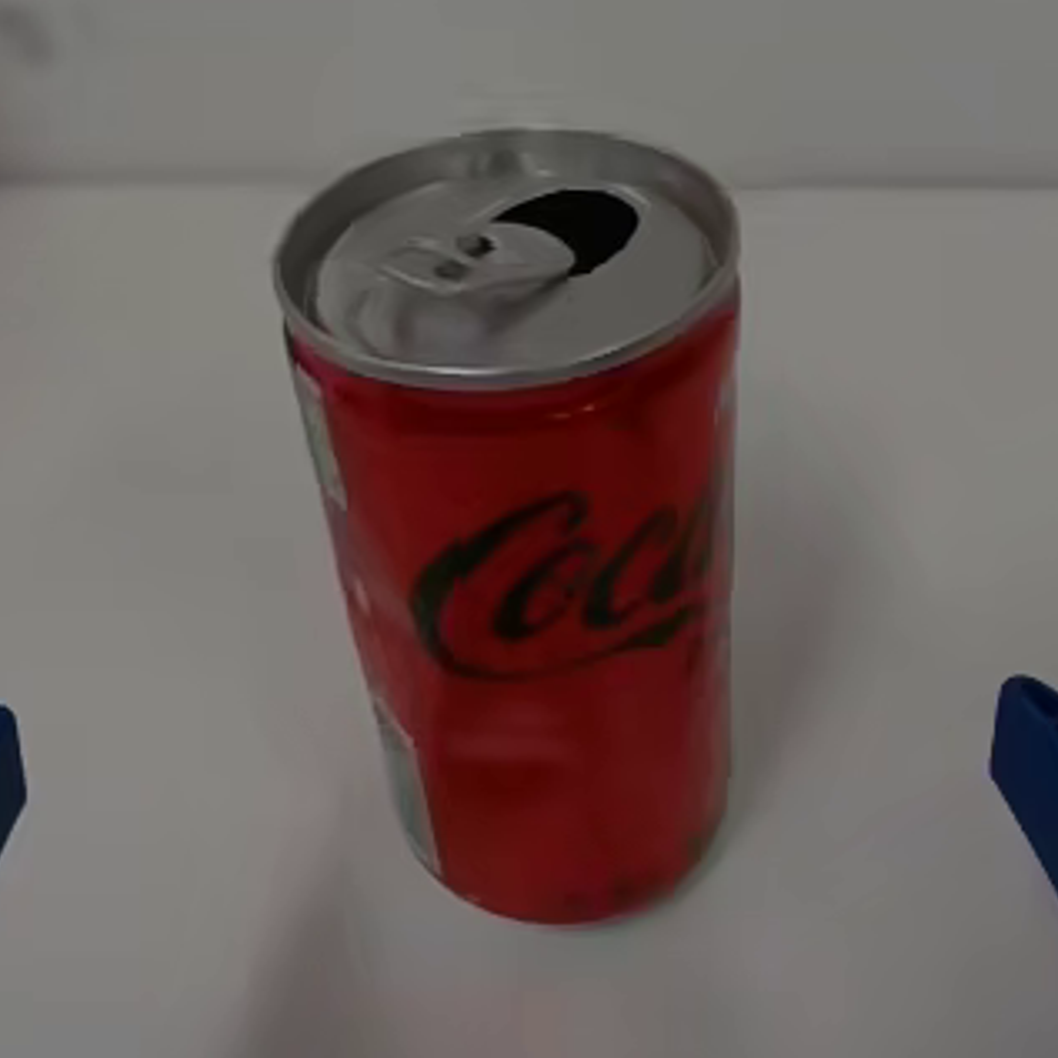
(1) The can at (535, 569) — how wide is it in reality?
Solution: 0.049 m
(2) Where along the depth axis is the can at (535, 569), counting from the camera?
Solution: 0.145 m
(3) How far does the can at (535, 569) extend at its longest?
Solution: 0.111 m
